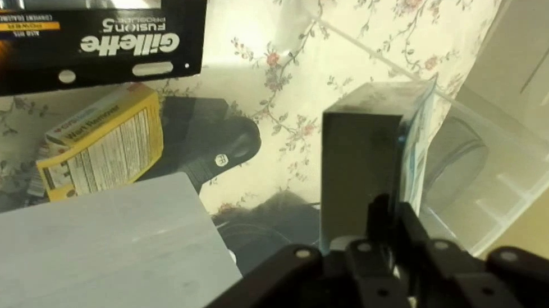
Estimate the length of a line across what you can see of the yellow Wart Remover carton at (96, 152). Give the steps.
Actual size ≈ 10.9 cm
Endpoints: (44, 186), (160, 112)
Size in pixels = √((160 - 44)² + (186 - 112)²) = 138 px
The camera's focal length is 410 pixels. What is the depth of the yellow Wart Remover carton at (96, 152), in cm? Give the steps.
Distance from the camera = focal length · actual size / size in pixels = 410 · 10.9 / 138 = 32.4 cm
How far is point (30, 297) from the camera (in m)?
0.213
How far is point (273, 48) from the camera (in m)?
0.389
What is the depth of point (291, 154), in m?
0.511
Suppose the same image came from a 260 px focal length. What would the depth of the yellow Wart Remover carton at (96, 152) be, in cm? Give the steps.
Distance from the camera = focal length · actual size / size in pixels = 260 · 10.9 / 138 = 20.5 cm
